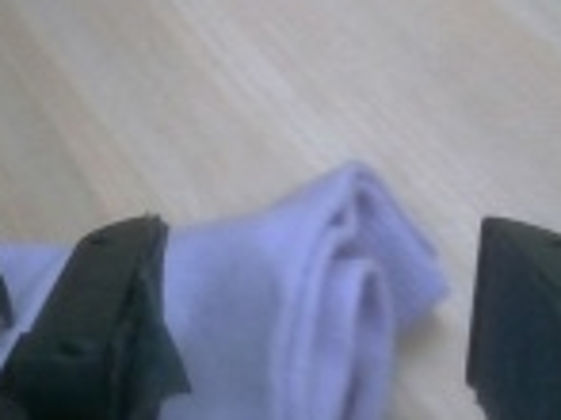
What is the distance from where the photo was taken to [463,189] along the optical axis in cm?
15.9

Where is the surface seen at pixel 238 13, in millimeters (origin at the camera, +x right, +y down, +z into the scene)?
(-9, -43, 183)

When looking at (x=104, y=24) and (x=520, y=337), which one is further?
(x=104, y=24)

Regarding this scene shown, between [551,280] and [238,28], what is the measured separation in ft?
0.372

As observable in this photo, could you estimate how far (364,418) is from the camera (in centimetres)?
12.2

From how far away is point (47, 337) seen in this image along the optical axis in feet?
0.238

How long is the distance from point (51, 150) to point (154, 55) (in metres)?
0.031

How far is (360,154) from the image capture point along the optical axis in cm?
16.5

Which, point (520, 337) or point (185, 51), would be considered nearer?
point (520, 337)

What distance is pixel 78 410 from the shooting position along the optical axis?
6.8 centimetres

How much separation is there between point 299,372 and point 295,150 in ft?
0.191

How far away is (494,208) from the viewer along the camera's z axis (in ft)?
0.513

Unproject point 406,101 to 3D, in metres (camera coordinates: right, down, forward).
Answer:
(0.025, -0.022, 0.168)

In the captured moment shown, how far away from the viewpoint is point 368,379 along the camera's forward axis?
0.117m

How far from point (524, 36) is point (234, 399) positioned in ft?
0.326

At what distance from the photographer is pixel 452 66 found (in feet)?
0.558

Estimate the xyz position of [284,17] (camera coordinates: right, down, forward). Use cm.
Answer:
(0.1, -4.2, 18.1)

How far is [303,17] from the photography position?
0.180 m

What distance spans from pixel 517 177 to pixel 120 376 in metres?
0.106
